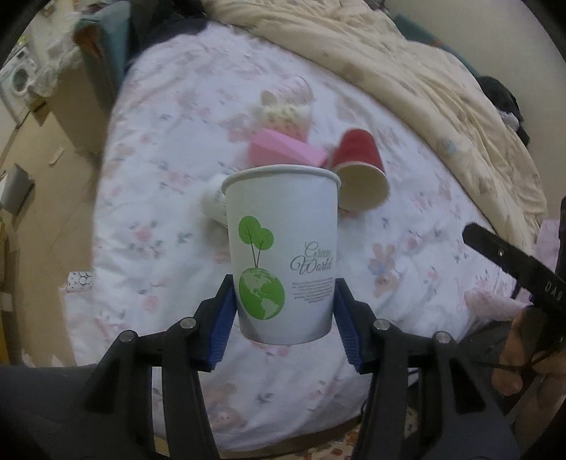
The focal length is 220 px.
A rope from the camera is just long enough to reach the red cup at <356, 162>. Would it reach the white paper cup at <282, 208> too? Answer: Yes
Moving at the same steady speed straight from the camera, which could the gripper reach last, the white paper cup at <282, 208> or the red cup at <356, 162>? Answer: The red cup
